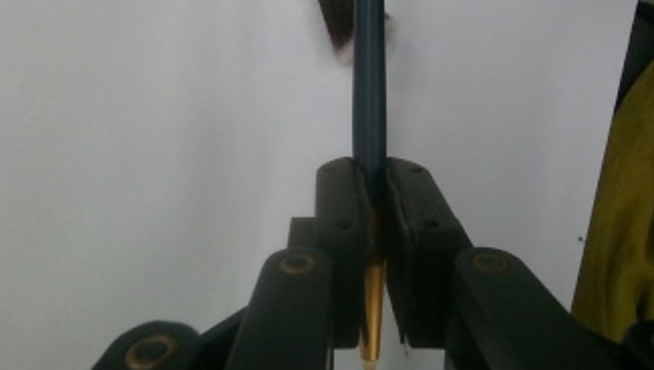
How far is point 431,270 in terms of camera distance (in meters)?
0.07

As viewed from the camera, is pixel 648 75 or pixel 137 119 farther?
pixel 648 75

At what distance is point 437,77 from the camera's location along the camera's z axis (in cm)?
18.3

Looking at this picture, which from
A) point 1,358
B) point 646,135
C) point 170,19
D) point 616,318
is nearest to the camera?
point 1,358

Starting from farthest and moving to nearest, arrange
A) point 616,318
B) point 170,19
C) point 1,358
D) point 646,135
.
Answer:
point 646,135
point 616,318
point 170,19
point 1,358

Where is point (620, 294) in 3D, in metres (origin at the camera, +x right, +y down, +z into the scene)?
(0.154, 0.058, 0.230)

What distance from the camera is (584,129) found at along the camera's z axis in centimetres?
18.5

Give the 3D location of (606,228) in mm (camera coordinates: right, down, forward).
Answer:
(155, 24, 241)

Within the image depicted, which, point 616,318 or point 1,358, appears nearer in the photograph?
point 1,358

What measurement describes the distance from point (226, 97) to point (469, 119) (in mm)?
101

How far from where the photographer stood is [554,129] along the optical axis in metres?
0.18

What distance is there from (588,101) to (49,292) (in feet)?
0.75

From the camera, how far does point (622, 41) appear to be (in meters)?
0.19

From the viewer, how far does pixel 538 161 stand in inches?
7.11

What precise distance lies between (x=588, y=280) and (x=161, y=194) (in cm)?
22.5

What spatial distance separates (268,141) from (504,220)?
0.10 m

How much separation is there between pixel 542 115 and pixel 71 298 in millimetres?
199

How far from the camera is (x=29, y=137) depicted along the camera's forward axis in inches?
6.48

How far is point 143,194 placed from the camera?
0.542ft

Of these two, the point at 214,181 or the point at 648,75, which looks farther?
the point at 648,75

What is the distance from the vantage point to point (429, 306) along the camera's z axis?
70mm

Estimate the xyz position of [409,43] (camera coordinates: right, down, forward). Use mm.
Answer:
(35, -61, 184)

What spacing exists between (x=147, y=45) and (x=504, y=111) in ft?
0.49
